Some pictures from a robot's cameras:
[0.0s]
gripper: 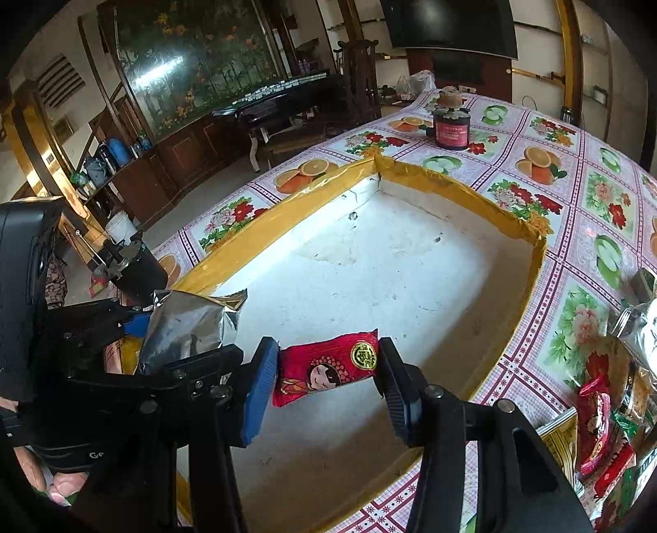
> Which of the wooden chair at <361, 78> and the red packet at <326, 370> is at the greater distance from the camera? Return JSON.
{"estimate": "wooden chair"}
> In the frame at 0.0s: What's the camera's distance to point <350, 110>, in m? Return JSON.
{"estimate_m": 1.254}
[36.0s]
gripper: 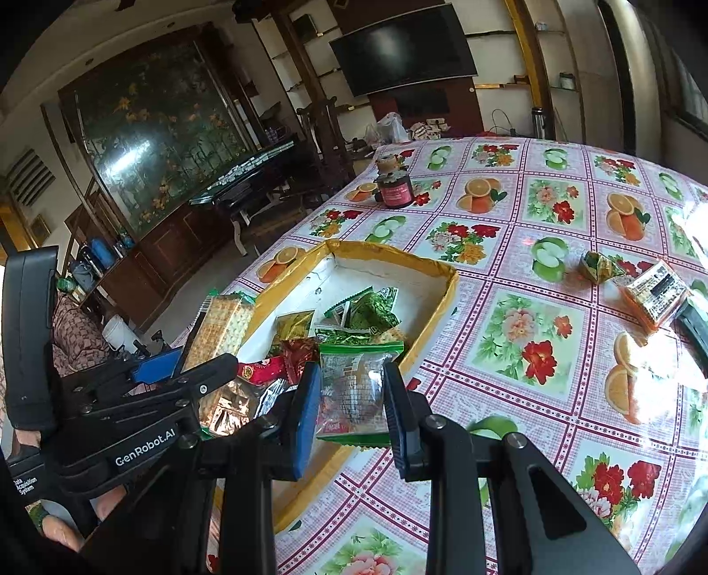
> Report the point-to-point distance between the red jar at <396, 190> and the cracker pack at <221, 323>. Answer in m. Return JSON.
{"estimate_m": 0.357}
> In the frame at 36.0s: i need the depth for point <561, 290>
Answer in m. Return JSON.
{"estimate_m": 0.218}
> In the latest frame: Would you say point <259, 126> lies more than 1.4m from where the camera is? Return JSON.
{"estimate": true}
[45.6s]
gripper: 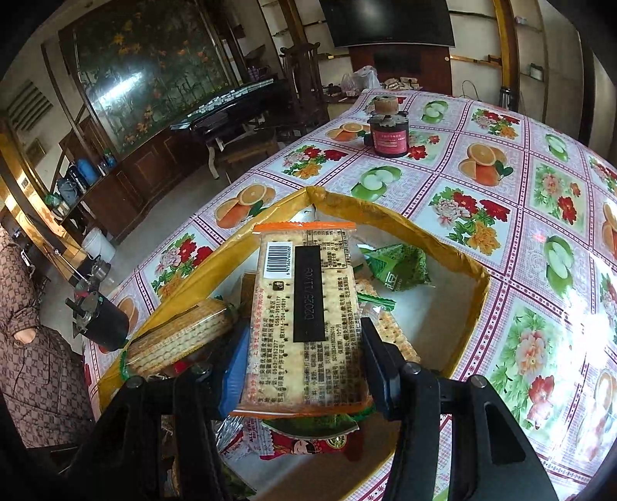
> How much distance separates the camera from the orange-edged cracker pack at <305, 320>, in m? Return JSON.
{"estimate_m": 0.108}
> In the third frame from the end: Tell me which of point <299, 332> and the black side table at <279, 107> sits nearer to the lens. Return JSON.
{"estimate": "point <299, 332>"}
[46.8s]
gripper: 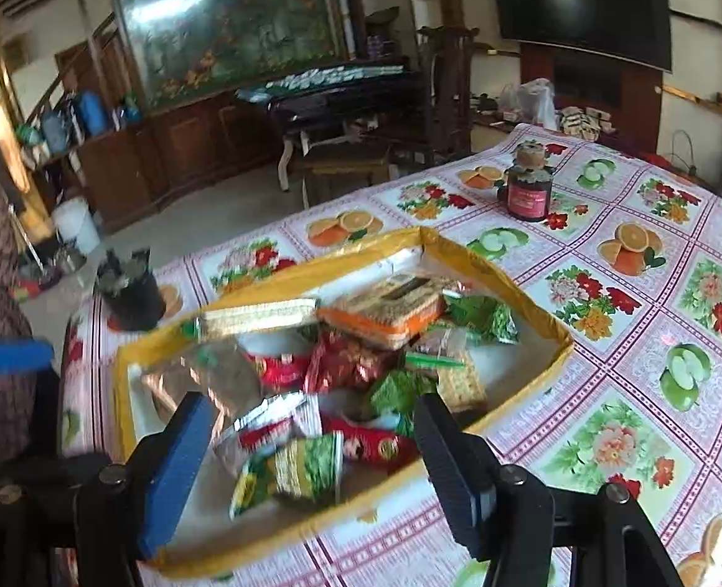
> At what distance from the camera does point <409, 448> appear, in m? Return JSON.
{"estimate_m": 0.214}
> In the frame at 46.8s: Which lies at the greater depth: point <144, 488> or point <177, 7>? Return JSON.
{"estimate": "point <177, 7>"}
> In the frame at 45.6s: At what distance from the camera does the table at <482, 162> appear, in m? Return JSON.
{"estimate_m": 0.241}
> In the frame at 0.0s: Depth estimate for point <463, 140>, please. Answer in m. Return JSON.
{"estimate_m": 0.288}
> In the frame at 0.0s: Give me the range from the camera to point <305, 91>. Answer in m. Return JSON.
{"estimate_m": 1.346}
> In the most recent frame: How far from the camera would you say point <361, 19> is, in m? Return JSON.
{"estimate_m": 2.802}
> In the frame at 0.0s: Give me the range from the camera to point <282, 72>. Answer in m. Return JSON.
{"estimate_m": 2.395}
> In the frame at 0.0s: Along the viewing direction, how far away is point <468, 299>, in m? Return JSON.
{"estimate_m": 0.160}
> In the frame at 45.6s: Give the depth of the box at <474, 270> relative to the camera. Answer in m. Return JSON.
{"estimate_m": 0.135}
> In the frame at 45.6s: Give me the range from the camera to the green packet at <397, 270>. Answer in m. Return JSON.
{"estimate_m": 0.169}
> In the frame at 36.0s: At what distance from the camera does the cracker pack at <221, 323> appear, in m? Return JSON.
{"estimate_m": 0.174}
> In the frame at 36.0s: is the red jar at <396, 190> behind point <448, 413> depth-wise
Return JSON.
{"estimate": true}
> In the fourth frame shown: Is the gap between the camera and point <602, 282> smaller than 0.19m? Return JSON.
{"estimate": false}
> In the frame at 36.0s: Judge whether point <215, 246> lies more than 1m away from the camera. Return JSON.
{"estimate": true}
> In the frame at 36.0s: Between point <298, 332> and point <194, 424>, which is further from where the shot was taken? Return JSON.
{"estimate": "point <298, 332>"}
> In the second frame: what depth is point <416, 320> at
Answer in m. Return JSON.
{"estimate_m": 0.264}
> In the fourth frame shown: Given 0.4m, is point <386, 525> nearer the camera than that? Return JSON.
{"estimate": true}
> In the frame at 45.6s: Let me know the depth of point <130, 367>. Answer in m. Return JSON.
{"estimate_m": 0.116}
